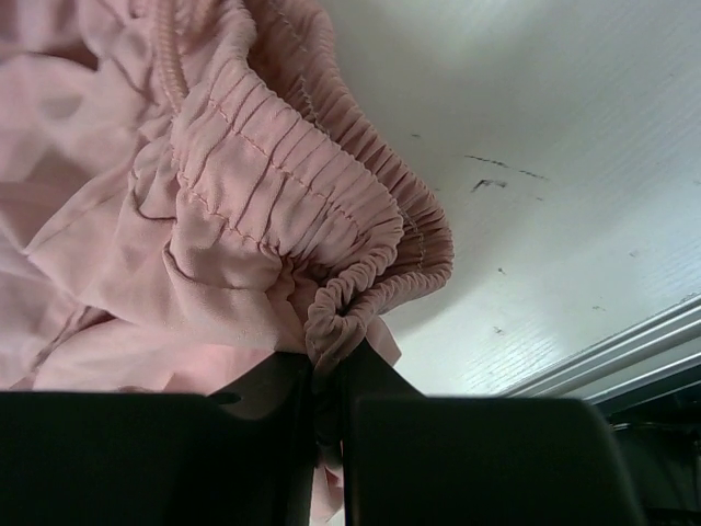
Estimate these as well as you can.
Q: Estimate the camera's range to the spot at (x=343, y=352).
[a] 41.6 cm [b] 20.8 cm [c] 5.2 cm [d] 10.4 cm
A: d
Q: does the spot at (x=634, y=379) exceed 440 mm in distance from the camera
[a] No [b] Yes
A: a
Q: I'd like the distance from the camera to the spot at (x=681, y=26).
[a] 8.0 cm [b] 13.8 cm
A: b
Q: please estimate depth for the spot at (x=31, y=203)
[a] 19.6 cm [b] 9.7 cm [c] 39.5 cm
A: a
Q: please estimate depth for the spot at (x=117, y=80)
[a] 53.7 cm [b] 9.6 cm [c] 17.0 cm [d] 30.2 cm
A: c
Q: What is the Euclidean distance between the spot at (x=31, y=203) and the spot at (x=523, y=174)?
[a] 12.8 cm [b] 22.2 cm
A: b
